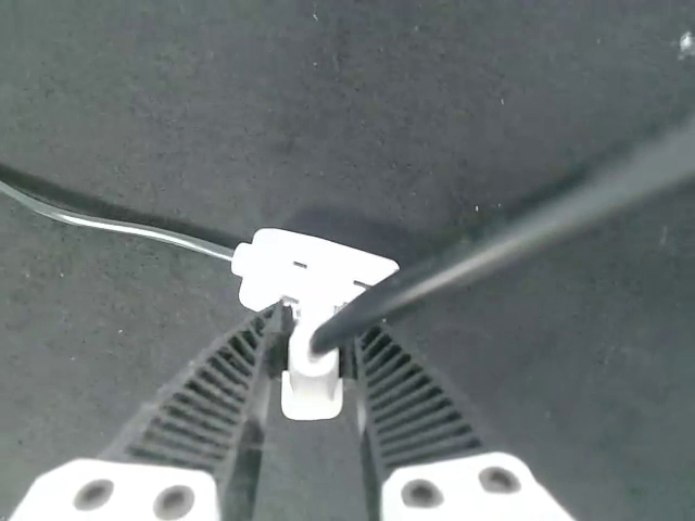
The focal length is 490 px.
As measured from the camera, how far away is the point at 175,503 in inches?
2.96

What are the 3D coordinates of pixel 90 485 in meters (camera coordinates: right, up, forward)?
(-0.041, -0.034, 0.075)

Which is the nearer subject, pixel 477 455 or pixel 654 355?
pixel 477 455

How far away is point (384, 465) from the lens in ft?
0.268

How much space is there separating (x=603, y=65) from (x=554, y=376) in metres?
0.102

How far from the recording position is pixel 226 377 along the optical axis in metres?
0.103

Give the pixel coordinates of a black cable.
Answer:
(521, 233)

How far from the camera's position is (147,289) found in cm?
18.5

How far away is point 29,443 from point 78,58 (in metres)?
0.152

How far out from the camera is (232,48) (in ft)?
0.572

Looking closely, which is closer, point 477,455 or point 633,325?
point 477,455

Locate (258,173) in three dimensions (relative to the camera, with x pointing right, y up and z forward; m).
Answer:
(-0.036, 0.032, 0.176)

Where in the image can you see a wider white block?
(315, 272)

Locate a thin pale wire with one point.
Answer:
[110,223]

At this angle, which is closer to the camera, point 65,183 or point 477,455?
point 477,455

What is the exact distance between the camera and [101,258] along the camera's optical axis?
0.187m

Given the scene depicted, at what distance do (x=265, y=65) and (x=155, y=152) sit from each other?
52 mm

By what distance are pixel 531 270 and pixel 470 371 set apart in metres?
0.040

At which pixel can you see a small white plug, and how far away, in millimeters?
(313, 393), 118 millimeters

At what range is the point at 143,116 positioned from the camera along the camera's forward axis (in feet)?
0.594

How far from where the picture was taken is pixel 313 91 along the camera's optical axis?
17.1 cm
